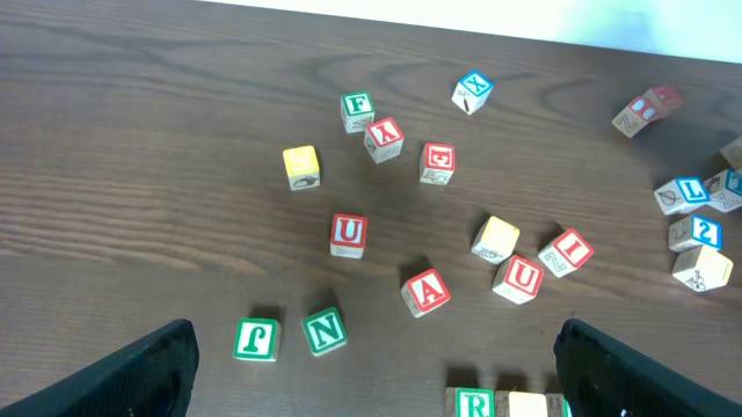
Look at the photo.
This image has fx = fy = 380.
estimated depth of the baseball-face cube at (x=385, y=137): 38 centimetres
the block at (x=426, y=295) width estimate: 4 centimetres
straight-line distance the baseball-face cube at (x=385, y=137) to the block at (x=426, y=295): 16 centimetres
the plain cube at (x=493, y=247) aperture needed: 3 centimetres
